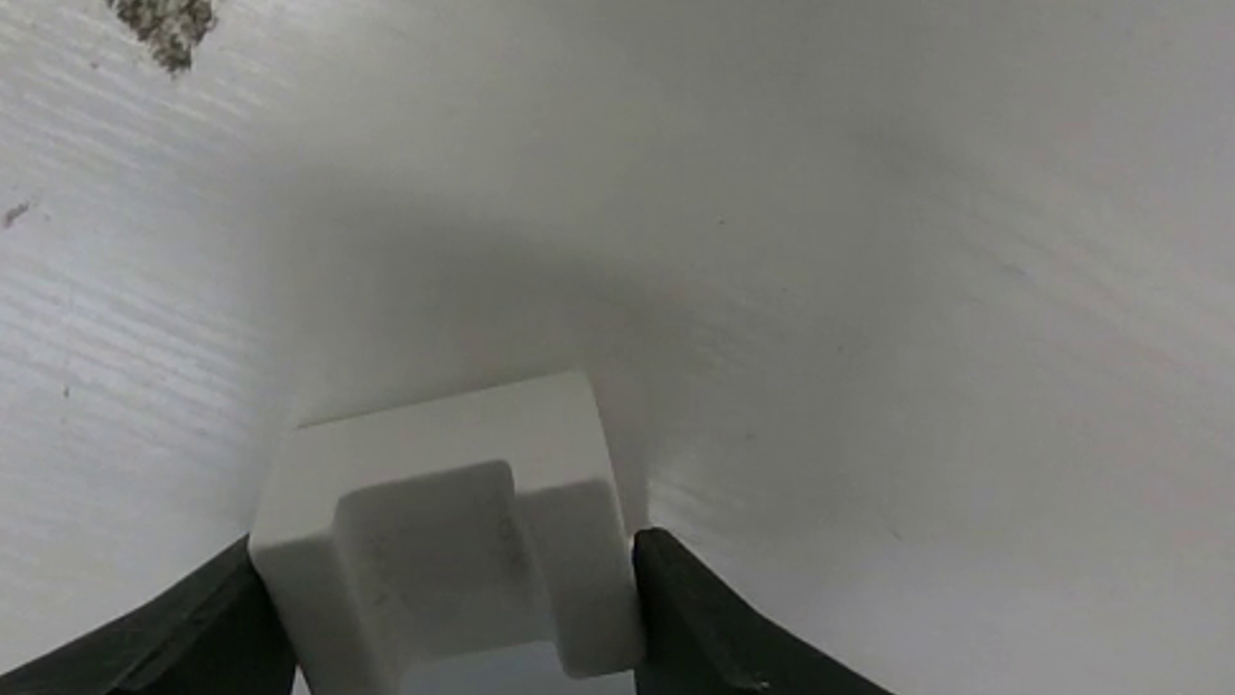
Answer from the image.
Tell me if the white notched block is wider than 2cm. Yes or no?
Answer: yes
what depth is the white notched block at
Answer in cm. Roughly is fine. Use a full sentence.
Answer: The white notched block sits 13cm from the camera.
